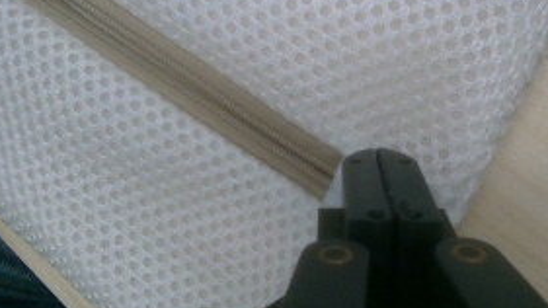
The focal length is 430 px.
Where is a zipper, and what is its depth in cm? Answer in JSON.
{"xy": [186, 80], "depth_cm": 11.1}
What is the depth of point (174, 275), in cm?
11.9
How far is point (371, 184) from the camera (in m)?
0.081
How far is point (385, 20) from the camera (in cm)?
10.0
